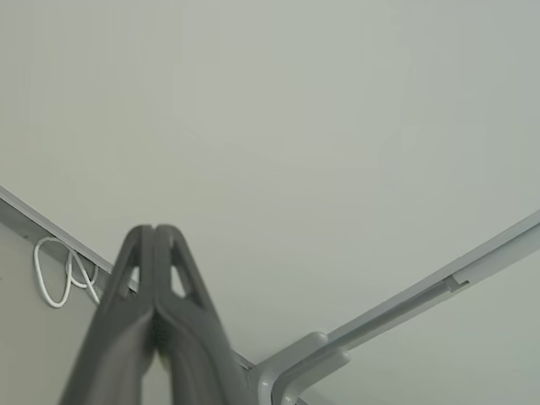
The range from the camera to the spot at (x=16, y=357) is 58.9 cm.
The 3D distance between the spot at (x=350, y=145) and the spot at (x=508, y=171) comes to 25.3 cm.
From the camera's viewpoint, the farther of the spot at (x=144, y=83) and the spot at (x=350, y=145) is the spot at (x=350, y=145).
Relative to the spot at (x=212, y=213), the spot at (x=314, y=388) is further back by 27.6 cm.
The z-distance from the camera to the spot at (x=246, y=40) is 61.2 cm.
